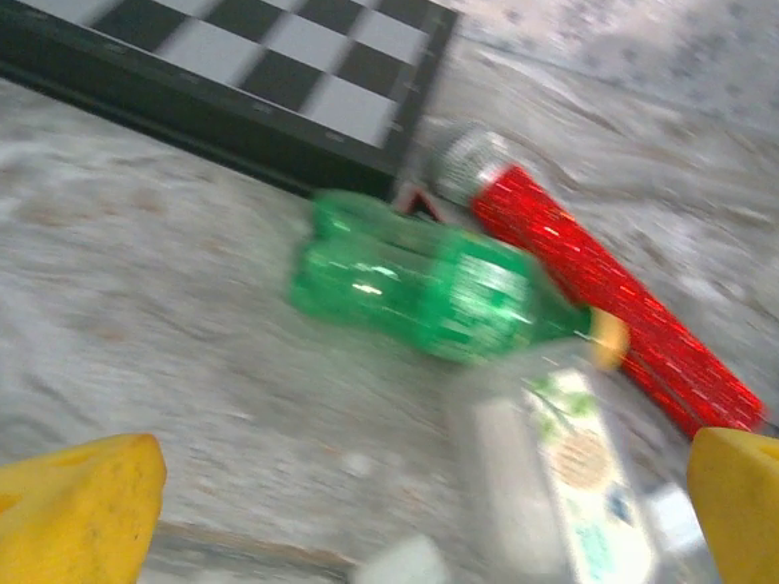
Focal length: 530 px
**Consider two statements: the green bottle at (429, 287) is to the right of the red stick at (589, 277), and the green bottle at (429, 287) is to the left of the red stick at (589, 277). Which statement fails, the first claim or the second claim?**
the first claim

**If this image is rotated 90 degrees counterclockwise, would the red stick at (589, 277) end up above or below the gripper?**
above

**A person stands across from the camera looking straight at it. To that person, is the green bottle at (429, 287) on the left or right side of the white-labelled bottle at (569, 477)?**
right

